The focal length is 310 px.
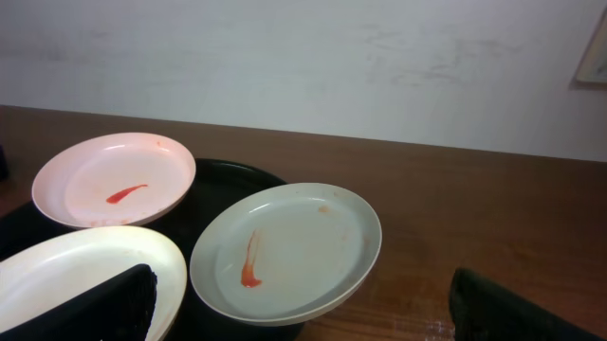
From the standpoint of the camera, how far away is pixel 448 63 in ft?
1.75

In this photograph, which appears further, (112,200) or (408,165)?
(408,165)

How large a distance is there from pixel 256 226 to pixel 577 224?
40.9 cm

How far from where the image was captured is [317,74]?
580 millimetres

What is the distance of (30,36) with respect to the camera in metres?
0.64

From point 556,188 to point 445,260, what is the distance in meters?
0.28

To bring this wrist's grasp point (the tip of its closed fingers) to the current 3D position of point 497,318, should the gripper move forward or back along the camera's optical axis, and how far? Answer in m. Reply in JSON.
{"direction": "back", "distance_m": 0.022}

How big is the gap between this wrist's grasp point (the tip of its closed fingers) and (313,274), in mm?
195

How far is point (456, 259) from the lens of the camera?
0.34m

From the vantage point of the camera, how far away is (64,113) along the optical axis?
0.71 metres

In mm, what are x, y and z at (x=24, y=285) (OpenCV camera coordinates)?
(-256, 108, 283)

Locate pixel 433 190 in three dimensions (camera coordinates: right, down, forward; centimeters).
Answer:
(19.8, 3.2, 45.7)

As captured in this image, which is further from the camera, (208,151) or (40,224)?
(208,151)

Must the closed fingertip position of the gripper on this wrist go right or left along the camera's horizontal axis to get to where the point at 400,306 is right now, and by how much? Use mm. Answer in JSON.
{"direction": "right", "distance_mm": 93}

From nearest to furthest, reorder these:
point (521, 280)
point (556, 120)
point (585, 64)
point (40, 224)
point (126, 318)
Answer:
point (126, 318)
point (521, 280)
point (40, 224)
point (585, 64)
point (556, 120)

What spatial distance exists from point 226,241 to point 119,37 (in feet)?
1.71

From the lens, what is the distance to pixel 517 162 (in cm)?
54.6

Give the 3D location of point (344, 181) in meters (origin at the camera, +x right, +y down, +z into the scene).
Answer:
(0.068, 0.019, 0.475)

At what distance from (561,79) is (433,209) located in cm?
34.3

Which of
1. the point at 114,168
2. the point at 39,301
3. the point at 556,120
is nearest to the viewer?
the point at 39,301

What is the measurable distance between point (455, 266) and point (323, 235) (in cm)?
14.6

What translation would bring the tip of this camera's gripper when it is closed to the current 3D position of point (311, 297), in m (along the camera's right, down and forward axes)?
(0.009, 0.072, 0.161)

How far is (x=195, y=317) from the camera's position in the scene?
264mm

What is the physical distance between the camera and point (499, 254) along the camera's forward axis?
34.5 centimetres

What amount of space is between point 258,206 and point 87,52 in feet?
1.82

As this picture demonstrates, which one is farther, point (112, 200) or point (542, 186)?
point (542, 186)

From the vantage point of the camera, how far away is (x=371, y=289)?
11.78 inches
